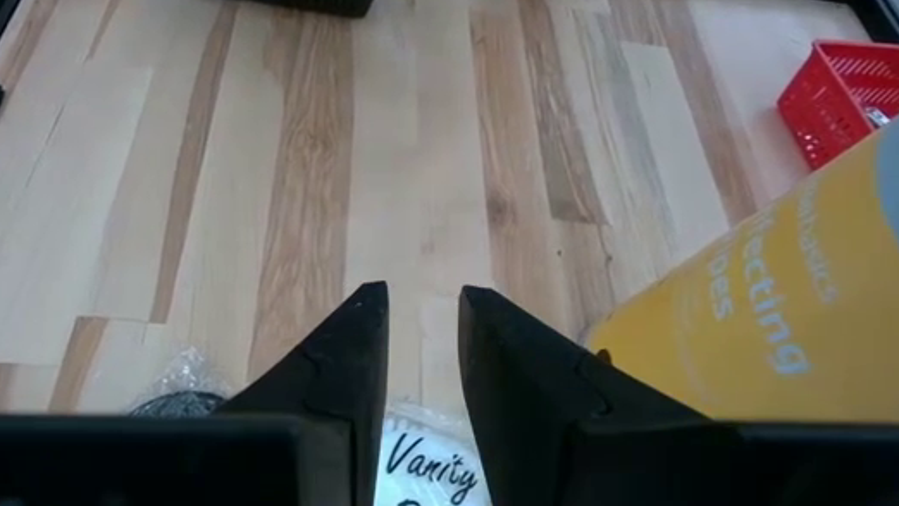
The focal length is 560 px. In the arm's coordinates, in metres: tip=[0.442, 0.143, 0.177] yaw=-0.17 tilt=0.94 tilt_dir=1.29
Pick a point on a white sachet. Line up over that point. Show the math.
White sachet: at (426, 463)
Going straight down, the gripper lands at: (332, 457)
Error right in the picture ≈ 0.040 m
Error up in the picture ≈ -0.005 m
Picture right, in the arm's axes = (cos(yaw), sin(yaw)) = (cos(-0.17), sin(-0.17)) = (0.986, -0.169)
Picture up, in the arm's axes = (-sin(yaw), cos(yaw)) = (0.169, 0.986)
Move = error right * picture right + error up * picture up = 0.040 * (0.986, -0.169) + (-0.005) * (0.169, 0.986) = (0.039, -0.012) m
Target = tip + move = (0.442, 0.143) + (0.039, -0.012) = (0.481, 0.131) m
Length of the move = sqrt(0.039^2 + (-0.012)^2) = 0.041 m
Lined up already (within 0.02 m)? 0.041 >= 0.02, so no
